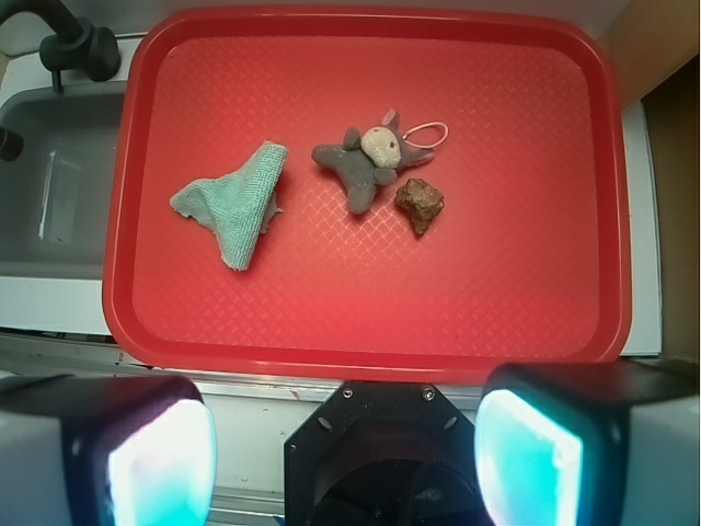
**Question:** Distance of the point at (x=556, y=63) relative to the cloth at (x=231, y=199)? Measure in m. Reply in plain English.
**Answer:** 0.302 meters or so.

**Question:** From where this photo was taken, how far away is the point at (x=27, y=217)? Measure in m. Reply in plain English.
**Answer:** Estimated at 0.318 meters.

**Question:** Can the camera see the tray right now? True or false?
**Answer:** true

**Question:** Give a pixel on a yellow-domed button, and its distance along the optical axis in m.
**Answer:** I can't see the yellow-domed button here.

